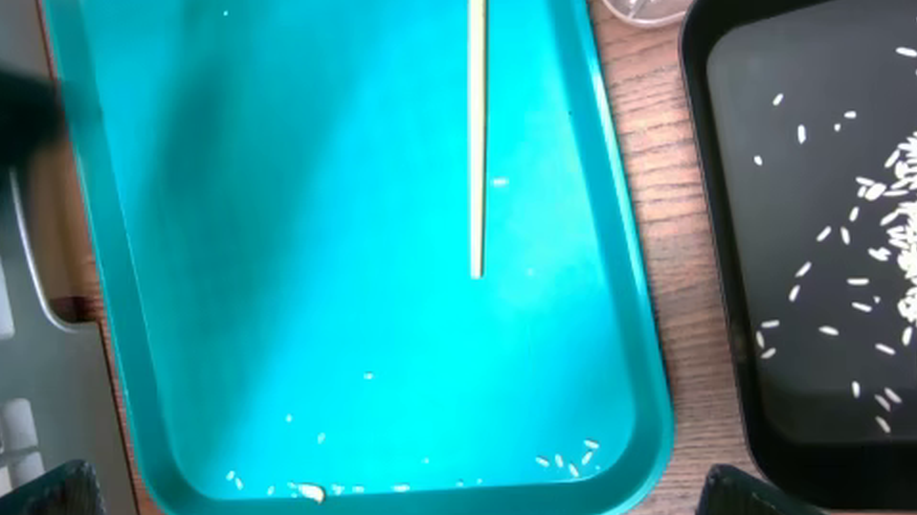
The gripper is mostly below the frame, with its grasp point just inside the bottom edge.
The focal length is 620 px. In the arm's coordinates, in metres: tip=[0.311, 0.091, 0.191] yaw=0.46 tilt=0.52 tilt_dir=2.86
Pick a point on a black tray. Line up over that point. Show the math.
Black tray: at (799, 23)
Spot straight below the gripper: (572, 315)
Gap right in the picture ≈ 0.081 m
Gap up in the picture ≈ 0.116 m
Picture right, in the arm's axes = (cos(yaw), sin(yaw)) = (cos(0.46), sin(0.46)) = (0.896, 0.444)
Picture up, in the arm's axes = (-sin(yaw), cos(yaw)) = (-0.444, 0.896)
Move = gap right * picture right + gap up * picture up = 0.081 * (0.896, 0.444) + 0.116 * (-0.444, 0.896) = (0.021, 0.140) m
New position = tip + move = (0.311, 0.091) + (0.021, 0.140) = (0.332, 0.231) m
Distance to move = sqrt(0.021^2 + 0.140^2) = 0.142 m
Lined up already (within 0.02 m)? 0.142 >= 0.02, so no
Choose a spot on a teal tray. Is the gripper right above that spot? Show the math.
Teal tray: at (357, 374)
Spot straight below the gripper: (572, 315)
Gap right in the picture ≈ -0.107 m
Gap up in the picture ≈ -0.038 m
Picture right, in the arm's axes = (cos(yaw), sin(yaw)) = (cos(0.46), sin(0.46)) = (0.896, 0.444)
Picture up, in the arm's axes = (-sin(yaw), cos(yaw)) = (-0.444, 0.896)
Move = gap right * picture right + gap up * picture up = -0.107 * (0.896, 0.444) + (-0.038) * (-0.444, 0.896) = (-0.079, -0.082) m
New position = tip + move = (0.311, 0.091) + (-0.079, -0.082) = (0.232, 0.009) m
Distance to move = sqrt((-0.079)^2 + (-0.082)^2) = 0.114 m
Lined up (within 0.02 m)? 0.114 >= 0.02, so no
